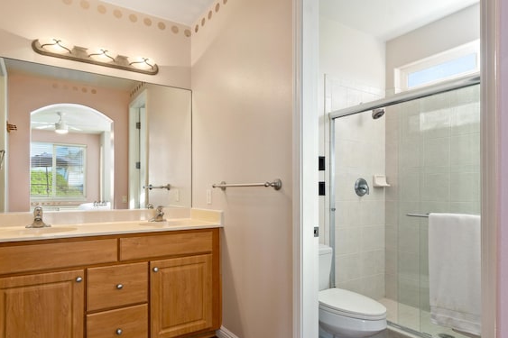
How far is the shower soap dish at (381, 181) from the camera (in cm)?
270.7
